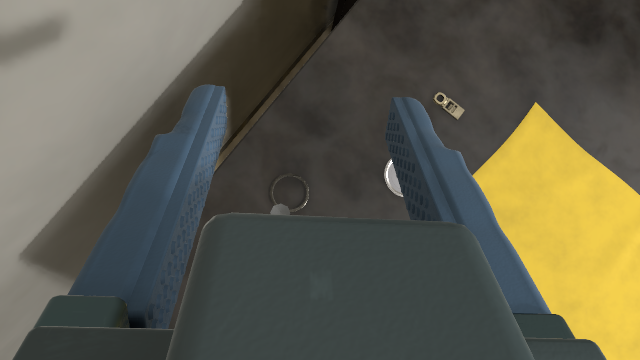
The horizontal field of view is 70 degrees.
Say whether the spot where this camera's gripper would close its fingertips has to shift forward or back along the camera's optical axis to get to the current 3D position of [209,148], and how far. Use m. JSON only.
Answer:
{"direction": "back", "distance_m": 0.037}

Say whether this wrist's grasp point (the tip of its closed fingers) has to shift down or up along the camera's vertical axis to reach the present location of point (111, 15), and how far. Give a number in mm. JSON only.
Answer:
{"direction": "up", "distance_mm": 125}

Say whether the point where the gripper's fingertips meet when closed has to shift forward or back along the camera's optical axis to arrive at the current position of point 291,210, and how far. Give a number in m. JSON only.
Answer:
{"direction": "forward", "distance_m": 0.300}

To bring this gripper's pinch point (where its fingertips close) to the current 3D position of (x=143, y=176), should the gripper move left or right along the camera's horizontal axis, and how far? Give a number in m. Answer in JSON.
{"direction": "left", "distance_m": 0.038}

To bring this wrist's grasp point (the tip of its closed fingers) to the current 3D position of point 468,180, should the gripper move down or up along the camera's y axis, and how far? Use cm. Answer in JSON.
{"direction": "down", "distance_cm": 2.5}

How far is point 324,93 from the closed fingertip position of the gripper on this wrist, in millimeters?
327

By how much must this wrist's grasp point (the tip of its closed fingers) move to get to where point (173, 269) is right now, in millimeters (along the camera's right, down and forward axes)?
(-26, 43, -73)

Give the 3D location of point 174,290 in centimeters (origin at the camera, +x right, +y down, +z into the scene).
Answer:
(-3.1, 2.4, 9.8)

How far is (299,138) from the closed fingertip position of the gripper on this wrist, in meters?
0.314

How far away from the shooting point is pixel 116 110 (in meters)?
0.541

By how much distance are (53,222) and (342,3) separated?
0.780 metres

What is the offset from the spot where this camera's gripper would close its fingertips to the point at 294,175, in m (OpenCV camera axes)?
(-0.022, 0.020, 0.304)

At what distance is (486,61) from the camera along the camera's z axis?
19.90 inches

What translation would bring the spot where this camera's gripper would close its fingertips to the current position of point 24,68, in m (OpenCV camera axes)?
(-0.233, -0.065, 0.198)

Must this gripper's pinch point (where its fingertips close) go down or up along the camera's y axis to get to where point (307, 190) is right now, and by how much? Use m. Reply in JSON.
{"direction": "down", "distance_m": 0.036}

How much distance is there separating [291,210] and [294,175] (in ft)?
0.119

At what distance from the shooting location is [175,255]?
97 mm

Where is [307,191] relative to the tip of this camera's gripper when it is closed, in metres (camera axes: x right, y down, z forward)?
(-0.009, 0.037, 0.304)

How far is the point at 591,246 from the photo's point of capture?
0.492m
